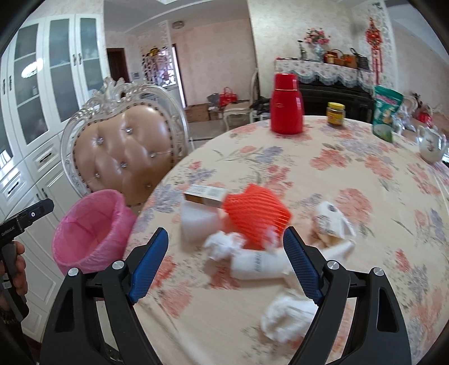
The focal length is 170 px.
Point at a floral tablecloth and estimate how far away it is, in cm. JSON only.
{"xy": [350, 173], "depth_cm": 36.8}
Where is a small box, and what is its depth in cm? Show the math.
Pixel: (206, 194)
Endpoints: (203, 204), (206, 185)
Size in pixels = sqrt((206 - 203)^2 + (204 - 185)^2) = 19 px
Real size ≈ 3.2 cm
Distance = focal length * real size / size in pixels = 170 * 3.2 / 19 = 28.6 cm
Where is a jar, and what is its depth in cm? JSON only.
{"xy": [335, 113], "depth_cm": 61.4}
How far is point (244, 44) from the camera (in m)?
2.825
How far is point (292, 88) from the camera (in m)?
0.527
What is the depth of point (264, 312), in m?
0.168
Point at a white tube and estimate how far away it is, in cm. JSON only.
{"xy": [261, 263], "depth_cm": 20.2}
